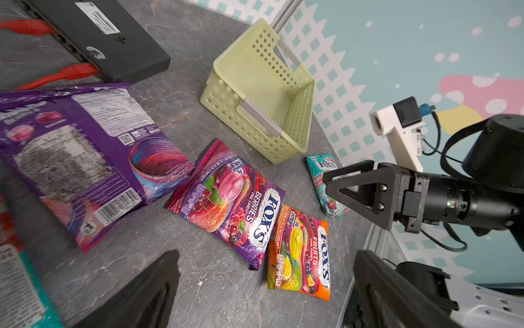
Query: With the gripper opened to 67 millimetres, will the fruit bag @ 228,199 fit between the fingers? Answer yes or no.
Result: No.
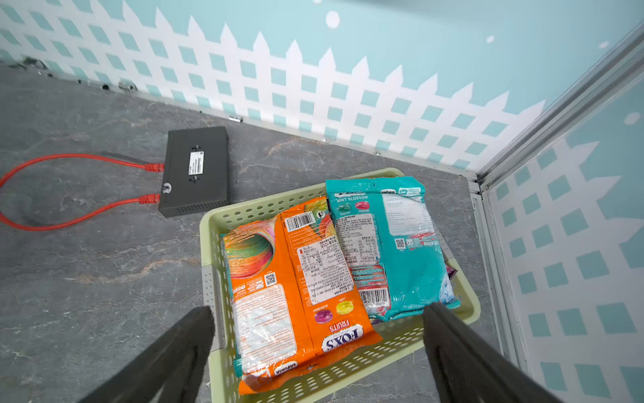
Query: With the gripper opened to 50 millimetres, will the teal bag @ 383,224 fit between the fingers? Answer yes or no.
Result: No.
